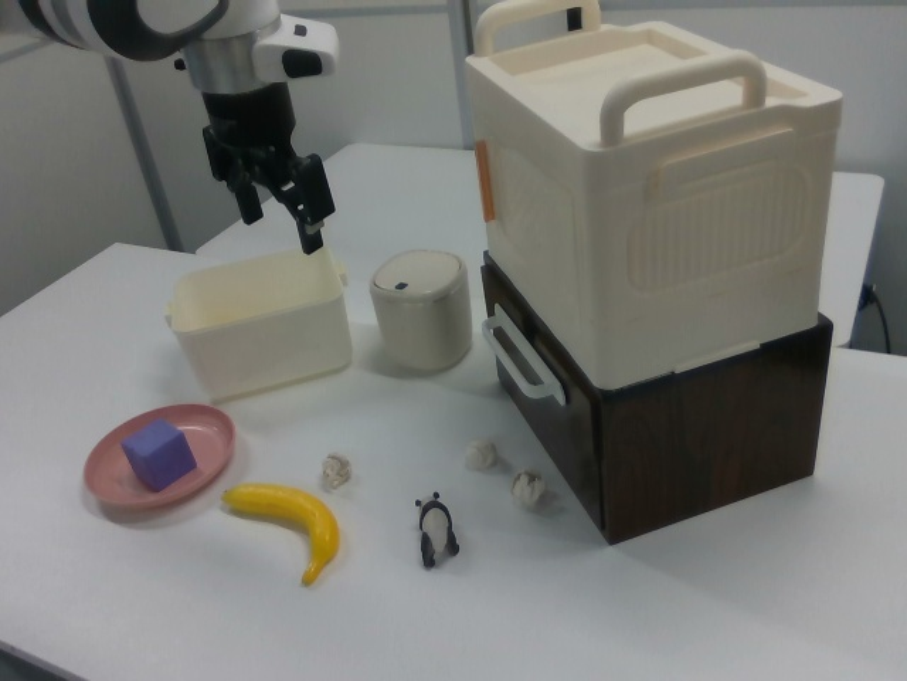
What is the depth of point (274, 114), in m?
0.75
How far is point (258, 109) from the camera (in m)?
0.74
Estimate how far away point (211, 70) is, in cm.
70.6
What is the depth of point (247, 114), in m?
0.74
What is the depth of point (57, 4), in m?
0.61
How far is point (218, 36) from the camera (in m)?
0.69
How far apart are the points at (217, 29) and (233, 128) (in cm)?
9.0
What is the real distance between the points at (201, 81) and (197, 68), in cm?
1.1
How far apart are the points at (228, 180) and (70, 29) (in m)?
0.24
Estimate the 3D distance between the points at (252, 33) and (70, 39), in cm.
13.7
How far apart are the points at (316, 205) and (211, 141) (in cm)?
12.8
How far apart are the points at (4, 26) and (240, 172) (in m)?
0.23
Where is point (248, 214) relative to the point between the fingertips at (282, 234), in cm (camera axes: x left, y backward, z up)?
3.7, -1.3, 2.2
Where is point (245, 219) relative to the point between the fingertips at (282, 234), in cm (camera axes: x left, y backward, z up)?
4.0, -1.3, 1.7
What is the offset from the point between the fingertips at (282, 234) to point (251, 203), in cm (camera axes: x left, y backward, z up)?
3.4, -1.1, 3.3
